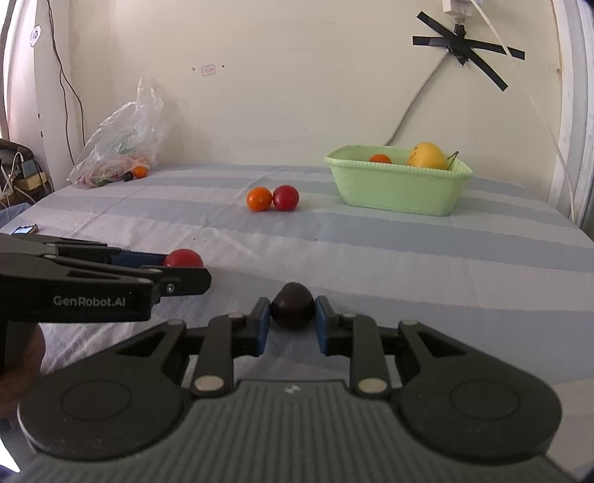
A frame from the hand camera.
- width of the dark purple fruit in scene: 0.9 inches.
- the plastic bag vs the dark purple fruit closest: The dark purple fruit.
